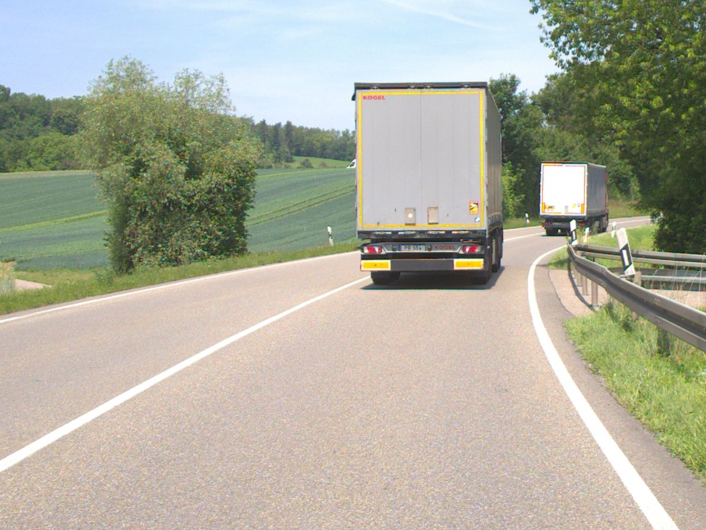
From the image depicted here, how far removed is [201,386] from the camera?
55.0 feet

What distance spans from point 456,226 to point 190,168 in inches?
1558

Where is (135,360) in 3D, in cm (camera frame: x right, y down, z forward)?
(-225, 98, 1991)

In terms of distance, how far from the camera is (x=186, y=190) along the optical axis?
246 ft

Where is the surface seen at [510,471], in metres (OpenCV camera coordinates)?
(0.94, 1.22, 11.45)

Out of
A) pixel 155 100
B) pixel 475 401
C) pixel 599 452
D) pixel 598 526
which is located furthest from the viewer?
pixel 155 100

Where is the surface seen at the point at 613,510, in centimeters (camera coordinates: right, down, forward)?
(136, 127, 995)

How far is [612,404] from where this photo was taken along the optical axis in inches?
607

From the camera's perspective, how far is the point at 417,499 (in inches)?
403

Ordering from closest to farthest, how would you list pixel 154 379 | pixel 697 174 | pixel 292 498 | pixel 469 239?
pixel 292 498 < pixel 154 379 < pixel 469 239 < pixel 697 174

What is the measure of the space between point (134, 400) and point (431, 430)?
310cm

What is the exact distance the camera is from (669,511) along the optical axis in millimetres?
9945

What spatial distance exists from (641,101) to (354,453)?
35.6m

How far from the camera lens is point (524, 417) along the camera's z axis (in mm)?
14382

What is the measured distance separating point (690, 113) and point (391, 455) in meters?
36.0

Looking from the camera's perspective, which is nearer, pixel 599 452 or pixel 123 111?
pixel 599 452

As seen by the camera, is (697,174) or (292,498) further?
(697,174)

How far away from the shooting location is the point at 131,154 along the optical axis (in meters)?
77.0

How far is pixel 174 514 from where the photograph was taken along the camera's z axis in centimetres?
975

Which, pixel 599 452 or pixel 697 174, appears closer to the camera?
pixel 599 452

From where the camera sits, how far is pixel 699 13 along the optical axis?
4667cm

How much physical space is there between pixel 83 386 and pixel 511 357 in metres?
5.14

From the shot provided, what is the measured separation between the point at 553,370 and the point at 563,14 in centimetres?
3241
